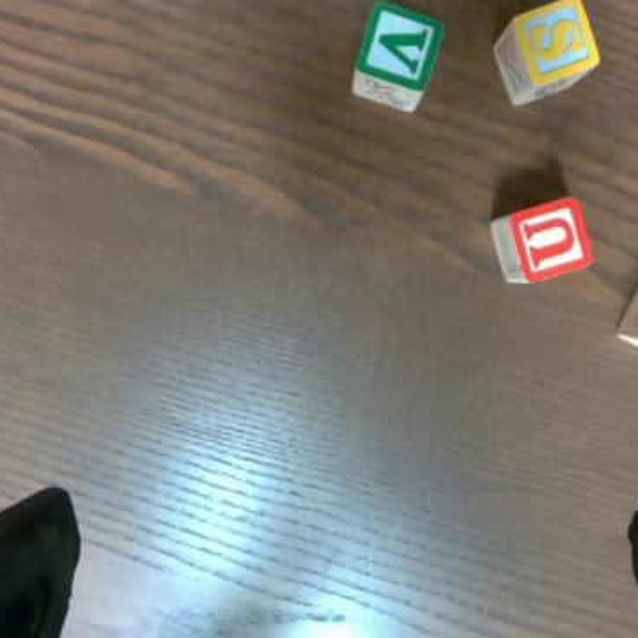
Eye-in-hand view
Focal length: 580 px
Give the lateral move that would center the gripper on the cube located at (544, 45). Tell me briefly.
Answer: Roughly 8.0 cm right.
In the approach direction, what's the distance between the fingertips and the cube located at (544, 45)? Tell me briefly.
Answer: 19.0 cm from the fingertips.
